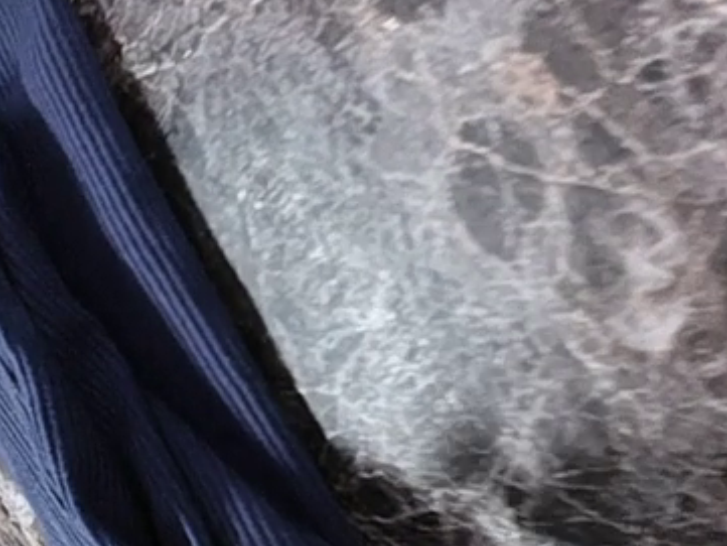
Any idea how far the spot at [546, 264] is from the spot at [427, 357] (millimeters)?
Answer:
24 millimetres
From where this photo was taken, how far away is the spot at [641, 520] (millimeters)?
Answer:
94 millimetres
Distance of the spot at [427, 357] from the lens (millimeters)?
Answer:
107 millimetres
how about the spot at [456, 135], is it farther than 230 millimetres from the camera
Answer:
No
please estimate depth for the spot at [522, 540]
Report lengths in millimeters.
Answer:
104 millimetres
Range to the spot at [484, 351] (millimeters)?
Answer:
102 millimetres
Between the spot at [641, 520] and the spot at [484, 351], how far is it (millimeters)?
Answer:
36 millimetres
